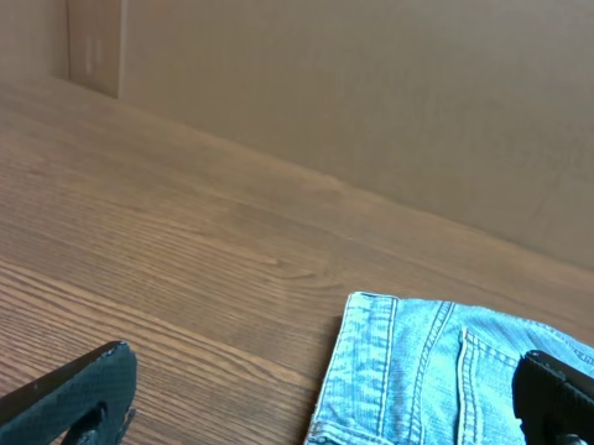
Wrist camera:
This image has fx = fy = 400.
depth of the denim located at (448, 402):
259 mm
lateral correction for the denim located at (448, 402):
right
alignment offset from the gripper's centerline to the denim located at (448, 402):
right by 79 mm, then down by 146 mm
